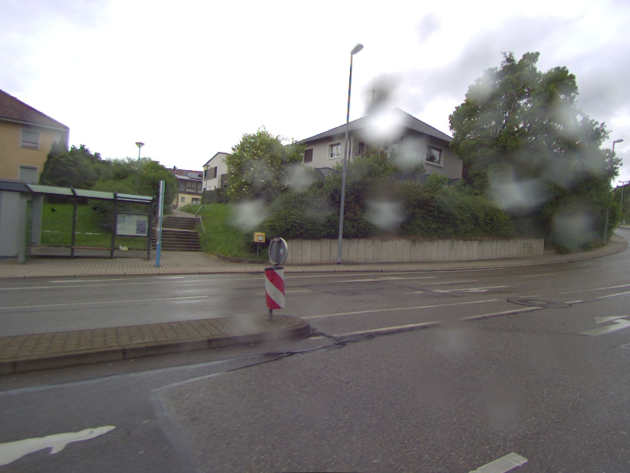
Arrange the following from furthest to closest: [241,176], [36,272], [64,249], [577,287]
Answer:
[241,176], [64,249], [36,272], [577,287]

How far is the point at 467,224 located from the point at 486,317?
1818 cm

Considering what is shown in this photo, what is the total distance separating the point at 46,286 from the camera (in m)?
10.0

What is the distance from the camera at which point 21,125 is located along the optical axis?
32.2 meters

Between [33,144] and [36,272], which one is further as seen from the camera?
[33,144]

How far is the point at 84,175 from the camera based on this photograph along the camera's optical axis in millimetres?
29650

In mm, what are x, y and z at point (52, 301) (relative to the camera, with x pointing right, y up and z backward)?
(-5294, -1262, -7923)

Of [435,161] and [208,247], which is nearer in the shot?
[208,247]

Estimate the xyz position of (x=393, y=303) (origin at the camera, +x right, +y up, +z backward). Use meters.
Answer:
(1.74, -1.42, -8.52)

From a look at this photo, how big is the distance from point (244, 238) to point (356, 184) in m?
6.38

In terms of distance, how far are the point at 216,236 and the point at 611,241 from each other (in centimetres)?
4116

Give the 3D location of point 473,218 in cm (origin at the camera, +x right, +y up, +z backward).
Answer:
(1021, 114, -2467)

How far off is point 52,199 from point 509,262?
3189 centimetres

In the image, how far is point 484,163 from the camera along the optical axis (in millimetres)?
29135

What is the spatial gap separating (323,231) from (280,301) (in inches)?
536

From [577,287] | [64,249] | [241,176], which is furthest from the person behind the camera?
[241,176]

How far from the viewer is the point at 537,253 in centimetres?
2678

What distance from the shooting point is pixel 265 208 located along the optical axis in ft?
66.0

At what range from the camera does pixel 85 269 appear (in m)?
13.6

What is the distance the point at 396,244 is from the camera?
70.1 feet

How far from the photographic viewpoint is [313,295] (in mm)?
6042

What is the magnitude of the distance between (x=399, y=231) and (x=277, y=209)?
7073 mm

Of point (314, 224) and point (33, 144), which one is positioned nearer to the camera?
point (314, 224)
